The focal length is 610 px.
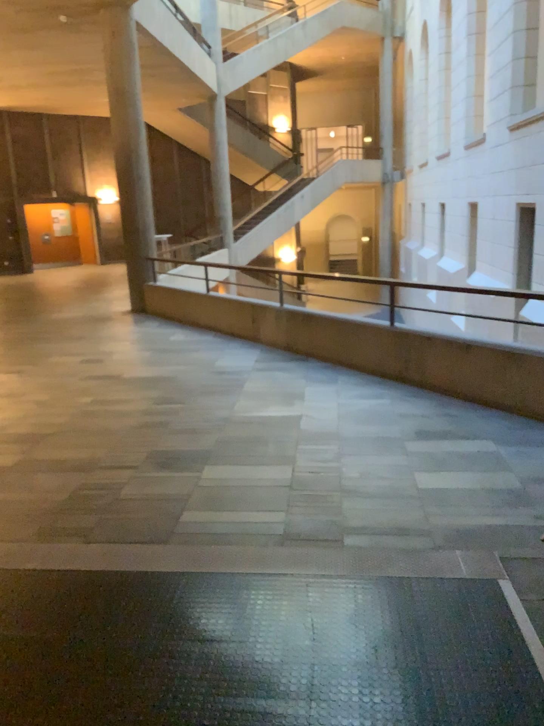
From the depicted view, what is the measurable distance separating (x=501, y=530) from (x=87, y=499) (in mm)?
2335

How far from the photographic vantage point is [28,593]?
2715 mm

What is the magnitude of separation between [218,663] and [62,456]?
247 centimetres

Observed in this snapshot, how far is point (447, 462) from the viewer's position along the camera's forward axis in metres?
3.94

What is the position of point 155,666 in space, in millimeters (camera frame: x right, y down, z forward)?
(-418, 1132, 2211)

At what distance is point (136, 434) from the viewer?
183 inches

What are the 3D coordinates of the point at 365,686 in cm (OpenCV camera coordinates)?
(32, 113, 208)

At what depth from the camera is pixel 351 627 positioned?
2.38 m

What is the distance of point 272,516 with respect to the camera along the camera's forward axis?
3357 millimetres

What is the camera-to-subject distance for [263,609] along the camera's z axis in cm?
252

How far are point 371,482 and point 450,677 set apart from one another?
5.40 feet

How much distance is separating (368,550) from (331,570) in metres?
0.26

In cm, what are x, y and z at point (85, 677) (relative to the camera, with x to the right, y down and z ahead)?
(-66, 115, 217)

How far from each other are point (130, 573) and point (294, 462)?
1491 millimetres

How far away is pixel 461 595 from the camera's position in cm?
256

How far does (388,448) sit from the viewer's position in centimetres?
421

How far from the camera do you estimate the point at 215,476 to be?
3885 mm
